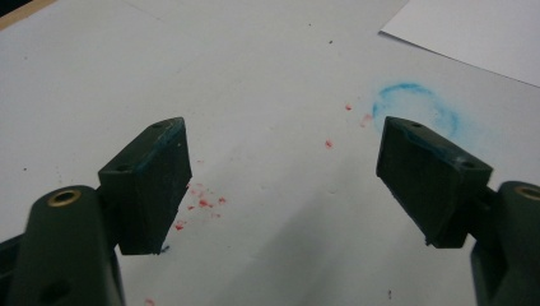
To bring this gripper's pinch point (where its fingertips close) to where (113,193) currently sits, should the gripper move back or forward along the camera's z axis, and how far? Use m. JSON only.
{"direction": "back", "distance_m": 0.036}

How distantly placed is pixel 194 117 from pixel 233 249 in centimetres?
9.3

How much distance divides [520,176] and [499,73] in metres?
0.072

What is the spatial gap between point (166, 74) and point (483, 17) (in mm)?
237

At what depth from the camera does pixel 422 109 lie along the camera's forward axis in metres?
0.162

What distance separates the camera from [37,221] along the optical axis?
0.062 metres

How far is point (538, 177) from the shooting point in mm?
132

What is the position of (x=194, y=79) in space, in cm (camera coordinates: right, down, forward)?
(-5.7, -5.5, 20.6)

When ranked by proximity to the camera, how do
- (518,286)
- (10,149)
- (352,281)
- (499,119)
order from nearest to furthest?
(518,286) < (352,281) < (499,119) < (10,149)

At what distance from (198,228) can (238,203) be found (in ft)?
0.080

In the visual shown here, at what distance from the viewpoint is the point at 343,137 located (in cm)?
16.0

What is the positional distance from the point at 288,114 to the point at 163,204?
108 millimetres

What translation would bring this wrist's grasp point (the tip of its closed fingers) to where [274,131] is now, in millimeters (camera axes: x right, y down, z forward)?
(-2, -8, 61)

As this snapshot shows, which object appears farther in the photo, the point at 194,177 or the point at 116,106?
the point at 116,106

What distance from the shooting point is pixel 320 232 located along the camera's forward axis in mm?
133

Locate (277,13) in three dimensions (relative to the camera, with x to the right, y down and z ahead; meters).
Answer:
(0.006, -0.120, 0.236)

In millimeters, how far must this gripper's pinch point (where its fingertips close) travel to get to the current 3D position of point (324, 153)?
55

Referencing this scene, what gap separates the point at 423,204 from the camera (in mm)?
85

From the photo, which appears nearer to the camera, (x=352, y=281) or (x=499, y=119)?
(x=352, y=281)

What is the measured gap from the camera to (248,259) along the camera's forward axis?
0.430 feet

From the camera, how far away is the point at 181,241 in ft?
0.461

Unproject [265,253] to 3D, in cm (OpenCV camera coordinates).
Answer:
(-0.2, 4.7, 13.1)

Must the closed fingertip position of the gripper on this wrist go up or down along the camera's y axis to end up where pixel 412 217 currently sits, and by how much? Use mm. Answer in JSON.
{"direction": "down", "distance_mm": 26}

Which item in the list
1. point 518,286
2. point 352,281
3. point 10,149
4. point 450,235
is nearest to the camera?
point 518,286

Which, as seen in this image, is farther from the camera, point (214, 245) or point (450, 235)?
point (214, 245)

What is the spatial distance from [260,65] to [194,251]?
135mm

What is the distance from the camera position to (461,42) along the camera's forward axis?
0.186m
